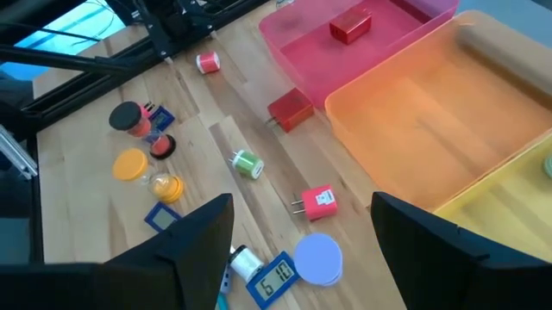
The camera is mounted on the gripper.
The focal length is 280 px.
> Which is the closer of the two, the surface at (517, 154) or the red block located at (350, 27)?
The surface at (517, 154) is closer to the camera.
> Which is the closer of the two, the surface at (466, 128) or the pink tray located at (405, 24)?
The surface at (466, 128) is closer to the camera.
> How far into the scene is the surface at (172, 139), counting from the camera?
47.1 centimetres.
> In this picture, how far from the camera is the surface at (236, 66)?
52.5 centimetres or so.
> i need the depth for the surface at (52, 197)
About 47.8 centimetres.
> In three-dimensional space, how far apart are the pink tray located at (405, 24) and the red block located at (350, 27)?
It's about 10.0 centimetres.
